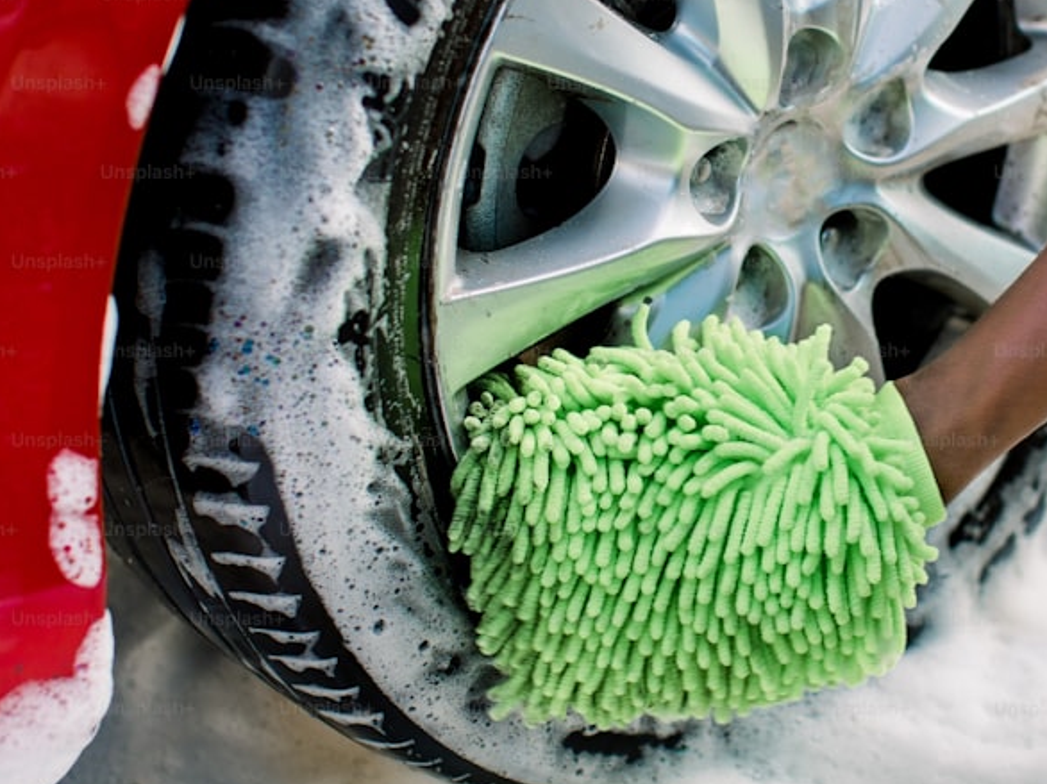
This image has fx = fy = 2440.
[request] Tell me the distance between the camera and the wheel rim. In cm, please.
[reply] 127.9 cm
[request] Distance, the point at x=276, y=199 to the green washing mitt near x=690, y=527? In cm, please.
[reply] 25.8 cm
[request] From this vantage point, how far off is the point at x=908, y=127? In cm, please.
[reply] 134.5 cm
[request] Depth of the wheel center cap from the viewer? In cm, please.
[reply] 129.1 cm
